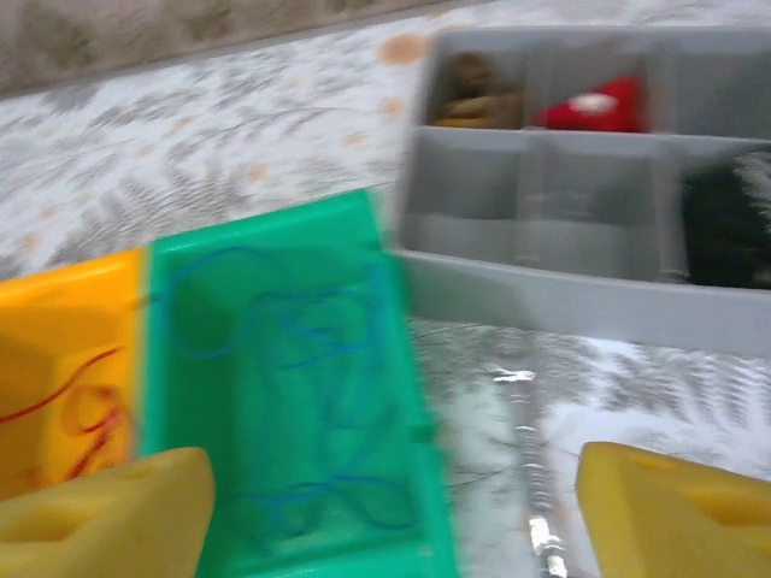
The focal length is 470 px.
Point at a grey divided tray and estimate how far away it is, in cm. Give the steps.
Location: (545, 229)
Edge pixels: (583, 334), (586, 29)
Size in pixels = √((586 − 583)² + (334 − 29)²) = 305 px
Physical size ≈ 17.2 cm
Distance = focal length × physical size / size in pixels = 470 × 17.2 / 305 = 26.5 cm
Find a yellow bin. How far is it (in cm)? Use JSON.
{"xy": [70, 319], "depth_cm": 26.9}
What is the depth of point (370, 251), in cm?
21.8
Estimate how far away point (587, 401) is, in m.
0.250
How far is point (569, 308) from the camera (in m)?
0.229
